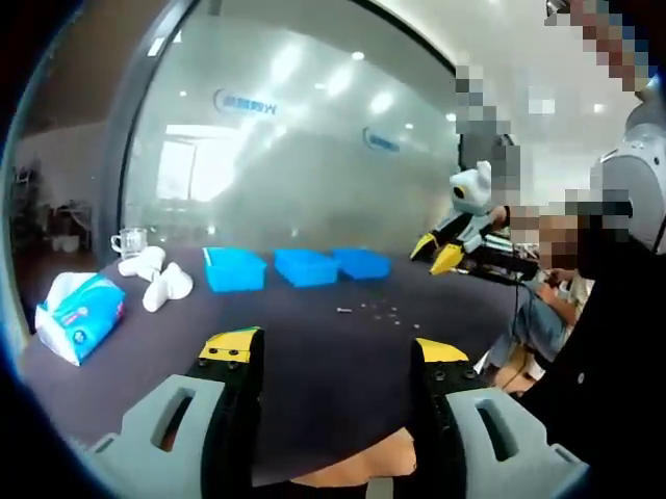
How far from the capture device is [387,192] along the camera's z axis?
1.041 metres

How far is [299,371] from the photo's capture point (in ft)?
0.680

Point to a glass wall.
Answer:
[302, 156]

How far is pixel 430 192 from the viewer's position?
1.233 m

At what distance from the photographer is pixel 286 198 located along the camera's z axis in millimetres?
779

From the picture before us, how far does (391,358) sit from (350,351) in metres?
0.055

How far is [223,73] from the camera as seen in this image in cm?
52.8

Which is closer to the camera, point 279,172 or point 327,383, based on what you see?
point 327,383

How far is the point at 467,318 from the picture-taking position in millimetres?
366

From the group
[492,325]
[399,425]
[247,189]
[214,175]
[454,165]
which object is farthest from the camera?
[454,165]

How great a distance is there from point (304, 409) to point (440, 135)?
60.08 inches

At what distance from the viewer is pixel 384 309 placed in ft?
1.316

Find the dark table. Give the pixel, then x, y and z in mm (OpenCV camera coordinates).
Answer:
(311, 342), at (-36, 133, 269)

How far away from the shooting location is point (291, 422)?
136 millimetres

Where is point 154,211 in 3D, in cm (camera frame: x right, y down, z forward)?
(-60.0, -9.9, 52.6)

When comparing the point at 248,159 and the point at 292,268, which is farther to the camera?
the point at 248,159

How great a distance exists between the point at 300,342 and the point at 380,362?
106 millimetres

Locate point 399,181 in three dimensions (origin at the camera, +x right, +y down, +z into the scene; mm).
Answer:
(309, -310, 1070)

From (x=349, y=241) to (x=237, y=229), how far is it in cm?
47.9
